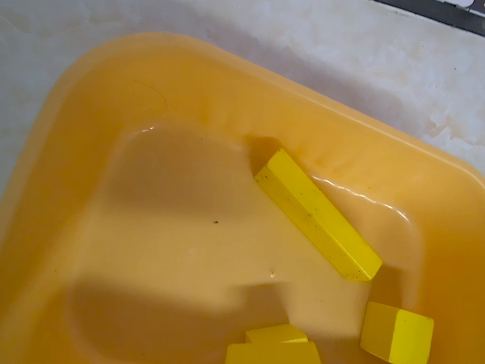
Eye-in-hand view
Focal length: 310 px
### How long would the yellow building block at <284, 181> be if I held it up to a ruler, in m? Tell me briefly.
0.089 m end to end.

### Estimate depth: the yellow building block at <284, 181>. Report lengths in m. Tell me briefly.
About 0.179 m from the camera.

